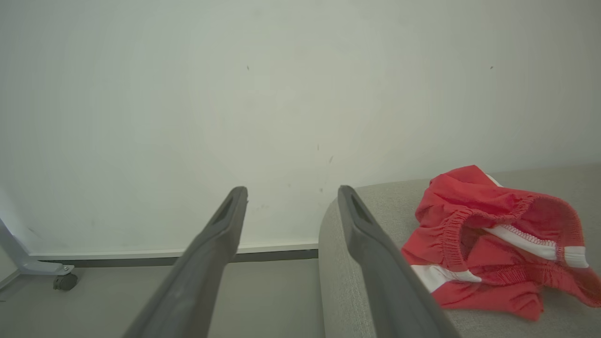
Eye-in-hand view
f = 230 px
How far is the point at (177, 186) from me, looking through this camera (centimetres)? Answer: It's 66 cm away.
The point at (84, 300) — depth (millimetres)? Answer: It's roughly 700 mm from the lens.
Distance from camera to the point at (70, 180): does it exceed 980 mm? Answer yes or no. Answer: No
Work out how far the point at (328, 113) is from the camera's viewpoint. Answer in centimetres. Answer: Roughly 55 cm.
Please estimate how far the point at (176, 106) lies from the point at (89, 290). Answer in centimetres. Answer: Approximately 70 cm.
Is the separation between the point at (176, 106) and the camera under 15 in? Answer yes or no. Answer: No
